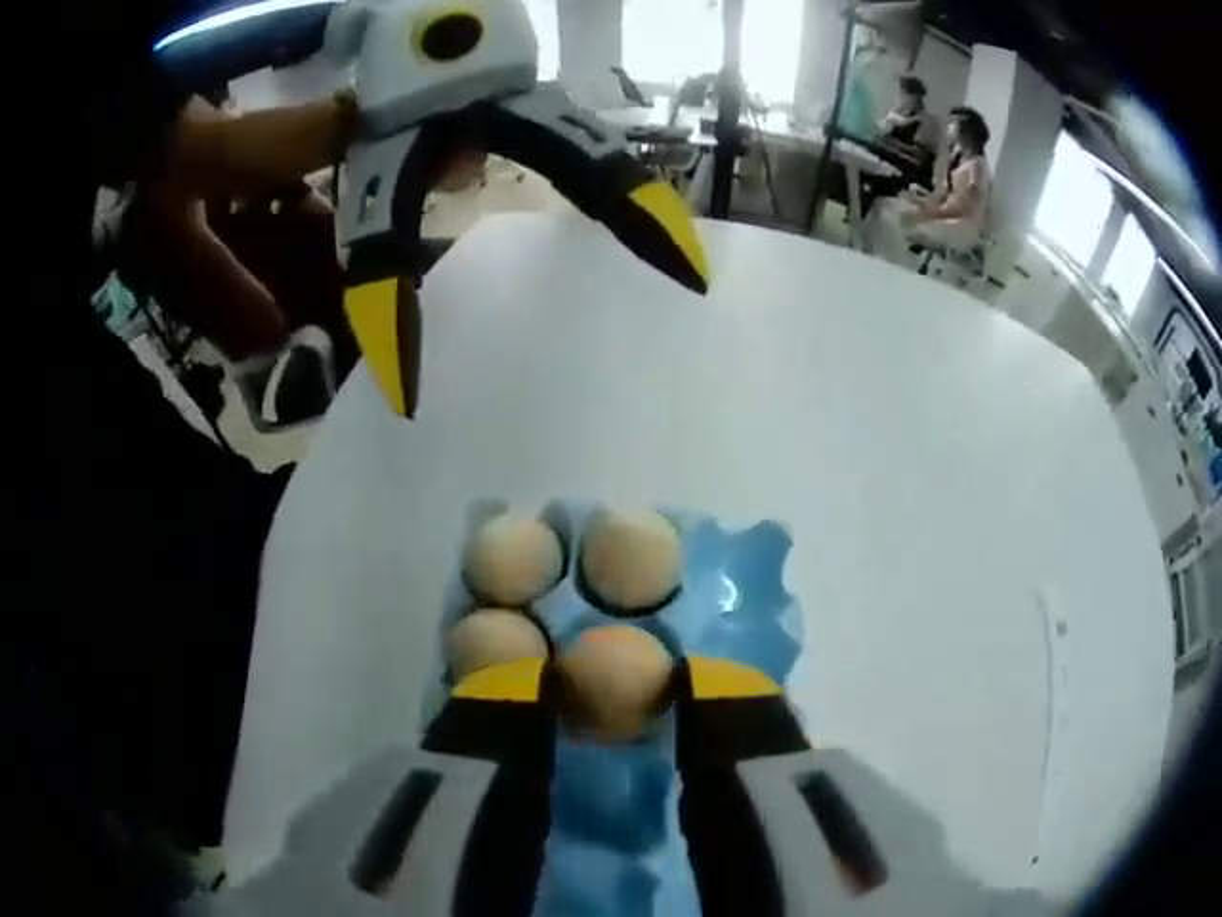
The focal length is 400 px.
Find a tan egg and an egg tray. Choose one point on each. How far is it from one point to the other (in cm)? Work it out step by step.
Tan egg: at (516, 554), depth ≈ 14.5 cm
Egg tray: at (621, 812), depth ≈ 11.0 cm
Difference across the image ≈ 10.4 cm
Depth difference = 14.5 - 11.0 = 3.5 cm
Distance = √(difference across the image² + depth difference²) = √(10.4² + 3.5²) = 11.0 cm
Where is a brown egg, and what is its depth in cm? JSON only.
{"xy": [617, 667], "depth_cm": 10.2}
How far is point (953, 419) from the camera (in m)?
0.25
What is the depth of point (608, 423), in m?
0.24
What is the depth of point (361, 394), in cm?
26.3
